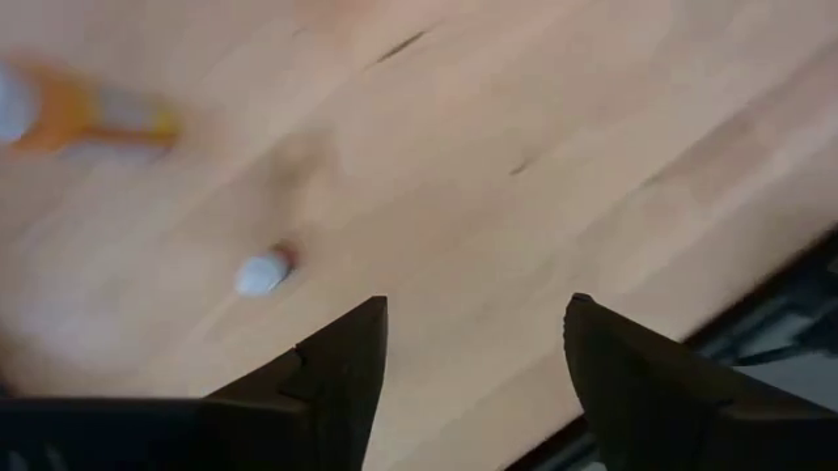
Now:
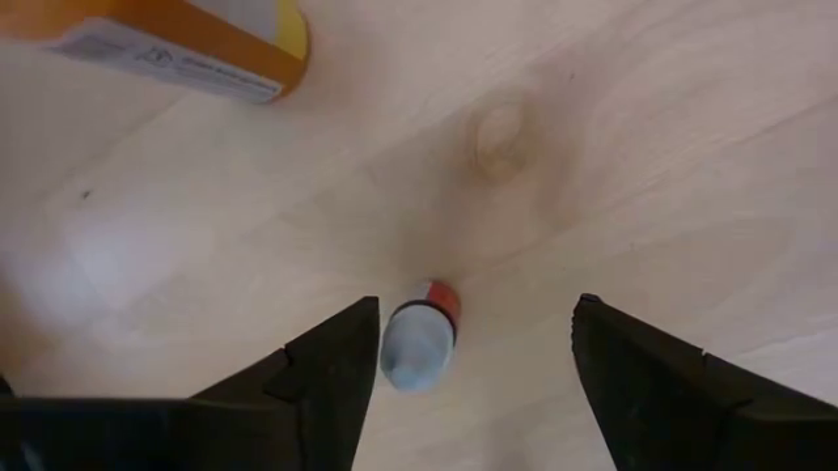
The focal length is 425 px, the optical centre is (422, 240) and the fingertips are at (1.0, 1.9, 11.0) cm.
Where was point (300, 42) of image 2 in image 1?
[169, 126]
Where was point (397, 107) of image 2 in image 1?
[236, 148]
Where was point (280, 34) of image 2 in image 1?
[156, 125]
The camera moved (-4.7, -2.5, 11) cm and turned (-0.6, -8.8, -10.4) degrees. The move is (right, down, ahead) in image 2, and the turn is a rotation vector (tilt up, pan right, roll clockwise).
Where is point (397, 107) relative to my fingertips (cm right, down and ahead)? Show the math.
Match in image 1: (236, 148)
Lens distortion: small
With the camera's turn undone = (236, 148) rotated by (0.6, 8.8, 10.4) degrees = (327, 123)
Parallax in x = 327 − 397 = -70 px
Pixels from centre = 327 − 422 = -95 px
Depth = (focal length × move right − pixels from centre × move ahead) / parallax = (425 × (-4.7) − (-95) × 11) / (-70) = (-1997.5 − (-1045)) / (-70) = -952.5 / (-70) = 13.6 cm
Right of the camera = (x − centre x) × depth / focal length = (397 − 422) × 13.6 / 425 = -0.8 cm
Down from the camera = (y − centre y) × depth / focal length = (107 − 240) × 13.6 / 425 = -4.3 cm
Offset = (right, down, depth) − fingertips = (-0.8, -4.3, 13.6) − (1.0, 1.9, 11.0) = (-1.8, -6.2, 2.6) cm
Between the fingers? no
